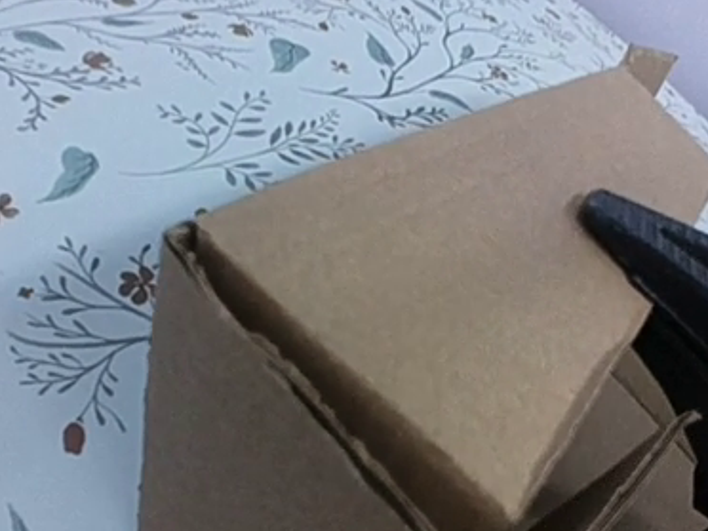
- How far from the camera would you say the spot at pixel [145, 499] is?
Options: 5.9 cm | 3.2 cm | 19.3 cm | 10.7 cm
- 10.7 cm
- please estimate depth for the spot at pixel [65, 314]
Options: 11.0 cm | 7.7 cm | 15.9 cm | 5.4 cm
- 15.9 cm
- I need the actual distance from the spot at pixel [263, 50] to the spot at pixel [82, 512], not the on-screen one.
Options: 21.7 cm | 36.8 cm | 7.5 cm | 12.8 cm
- 21.7 cm
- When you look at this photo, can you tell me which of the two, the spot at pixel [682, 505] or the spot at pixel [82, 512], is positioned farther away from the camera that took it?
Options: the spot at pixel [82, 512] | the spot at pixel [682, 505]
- the spot at pixel [682, 505]
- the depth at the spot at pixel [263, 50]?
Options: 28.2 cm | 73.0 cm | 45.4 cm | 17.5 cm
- 28.2 cm
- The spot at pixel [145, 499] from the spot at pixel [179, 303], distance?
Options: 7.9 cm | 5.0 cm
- 5.0 cm
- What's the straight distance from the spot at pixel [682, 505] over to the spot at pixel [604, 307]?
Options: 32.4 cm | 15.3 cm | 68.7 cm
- 15.3 cm
